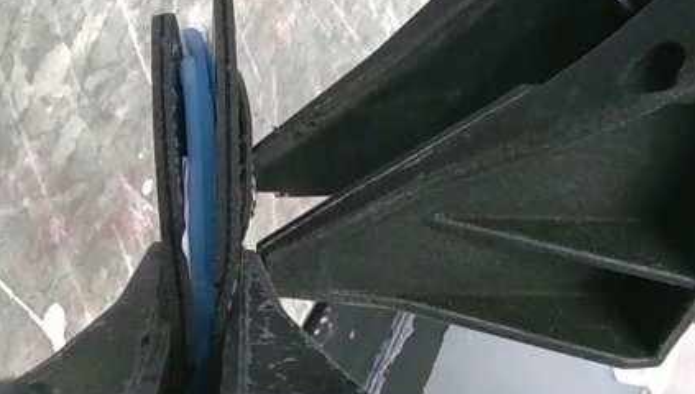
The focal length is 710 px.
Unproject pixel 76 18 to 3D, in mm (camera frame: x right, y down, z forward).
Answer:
(-127, -83, 315)

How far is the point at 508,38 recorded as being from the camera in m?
0.153

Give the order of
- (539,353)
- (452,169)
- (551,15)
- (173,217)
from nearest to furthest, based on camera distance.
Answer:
(173,217), (452,169), (551,15), (539,353)

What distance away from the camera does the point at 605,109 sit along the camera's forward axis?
4.58 inches

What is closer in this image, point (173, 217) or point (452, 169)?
point (173, 217)

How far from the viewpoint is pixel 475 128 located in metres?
0.130

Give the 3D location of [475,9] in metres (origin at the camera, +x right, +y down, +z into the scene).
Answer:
(0.025, -0.038, 0.147)

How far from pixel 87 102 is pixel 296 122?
19.3cm

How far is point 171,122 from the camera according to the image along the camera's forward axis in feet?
0.353

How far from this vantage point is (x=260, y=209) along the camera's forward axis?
1.311ft

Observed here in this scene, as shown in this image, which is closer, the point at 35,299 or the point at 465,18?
the point at 465,18

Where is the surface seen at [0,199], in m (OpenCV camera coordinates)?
(-0.145, 0.001, 0.279)

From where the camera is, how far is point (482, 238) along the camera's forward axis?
141 millimetres

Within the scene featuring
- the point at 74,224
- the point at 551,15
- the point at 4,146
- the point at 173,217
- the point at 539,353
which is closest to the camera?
the point at 173,217

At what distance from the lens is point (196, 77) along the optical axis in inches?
4.41

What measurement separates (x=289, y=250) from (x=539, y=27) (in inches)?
2.73

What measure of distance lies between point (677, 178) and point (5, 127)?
0.252 m

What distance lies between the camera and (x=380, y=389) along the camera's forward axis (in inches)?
18.49

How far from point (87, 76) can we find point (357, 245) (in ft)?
0.744

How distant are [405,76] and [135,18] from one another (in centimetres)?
23.2

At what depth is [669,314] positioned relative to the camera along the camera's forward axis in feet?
0.476

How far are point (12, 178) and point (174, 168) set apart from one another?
0.694 ft

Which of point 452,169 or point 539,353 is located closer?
point 452,169
